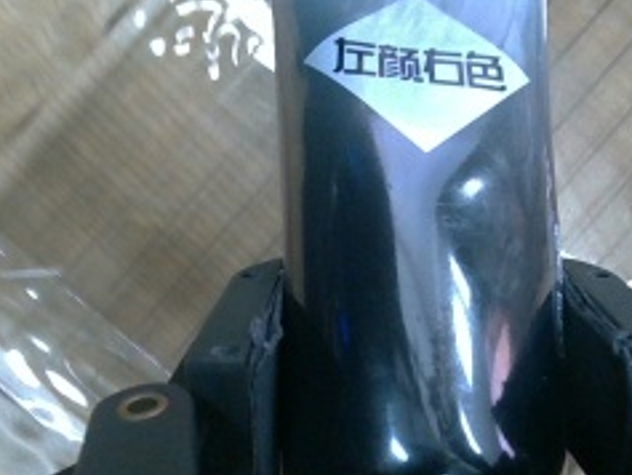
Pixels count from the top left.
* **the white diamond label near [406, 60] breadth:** 2 cm.
